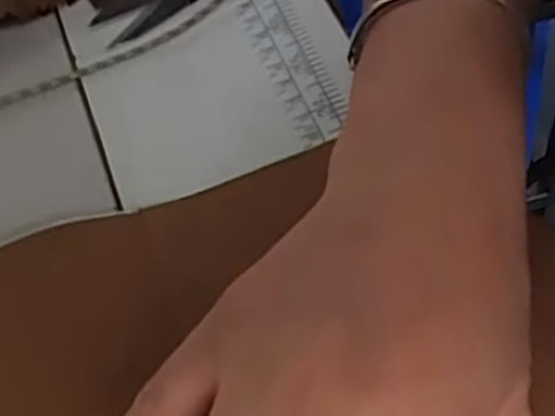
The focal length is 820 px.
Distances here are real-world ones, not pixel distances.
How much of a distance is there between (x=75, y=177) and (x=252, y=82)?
8.1 cm

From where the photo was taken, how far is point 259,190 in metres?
0.31

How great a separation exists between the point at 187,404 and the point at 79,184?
0.416ft

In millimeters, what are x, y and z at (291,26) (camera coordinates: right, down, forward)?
(6, -78, 351)

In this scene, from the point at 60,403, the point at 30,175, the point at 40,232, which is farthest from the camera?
the point at 30,175

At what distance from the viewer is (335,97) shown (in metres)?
0.33

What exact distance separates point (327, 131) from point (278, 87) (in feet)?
0.10

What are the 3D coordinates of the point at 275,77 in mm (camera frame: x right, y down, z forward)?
(-1, -54, 335)

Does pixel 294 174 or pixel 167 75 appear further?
pixel 167 75

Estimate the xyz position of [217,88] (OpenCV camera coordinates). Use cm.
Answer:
(-2.5, -4.9, 33.6)

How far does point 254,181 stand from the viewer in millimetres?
309

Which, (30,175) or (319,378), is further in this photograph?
(30,175)

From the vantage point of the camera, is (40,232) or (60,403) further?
(40,232)

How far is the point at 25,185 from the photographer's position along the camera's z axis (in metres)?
0.32

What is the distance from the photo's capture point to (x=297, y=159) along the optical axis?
1.022 ft

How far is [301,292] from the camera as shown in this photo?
216 mm

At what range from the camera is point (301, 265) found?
222mm

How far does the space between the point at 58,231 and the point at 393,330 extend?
5.53 inches

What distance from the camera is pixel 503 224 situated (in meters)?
0.22

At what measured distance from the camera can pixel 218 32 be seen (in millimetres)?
352

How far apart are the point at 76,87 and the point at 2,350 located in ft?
0.41

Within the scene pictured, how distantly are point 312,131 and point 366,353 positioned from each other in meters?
0.13

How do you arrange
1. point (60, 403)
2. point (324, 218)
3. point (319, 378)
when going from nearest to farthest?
point (319, 378) < point (324, 218) < point (60, 403)
